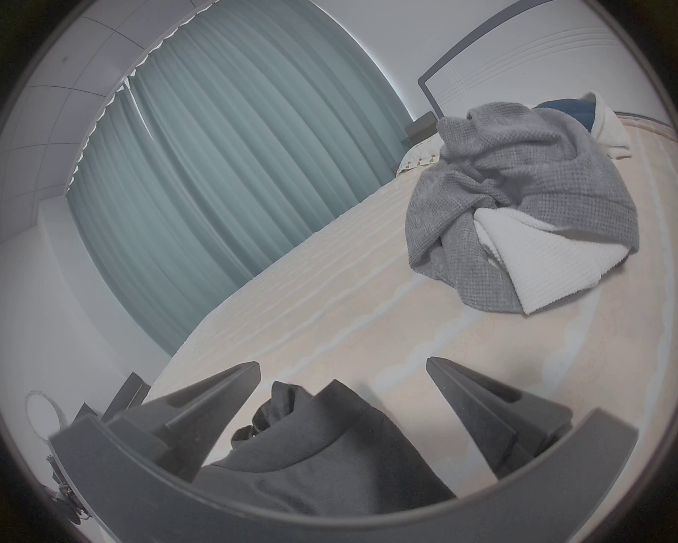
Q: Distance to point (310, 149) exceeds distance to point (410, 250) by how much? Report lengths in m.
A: About 0.892 m.
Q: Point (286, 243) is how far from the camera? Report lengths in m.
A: I'd say 1.304 m.
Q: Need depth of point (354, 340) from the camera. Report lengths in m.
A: 0.181 m.
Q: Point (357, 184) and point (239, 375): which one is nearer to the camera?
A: Pretty sure it's point (239, 375).
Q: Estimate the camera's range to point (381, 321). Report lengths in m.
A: Estimated at 0.180 m.
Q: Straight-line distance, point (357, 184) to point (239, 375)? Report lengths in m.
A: That's roughly 1.338 m.
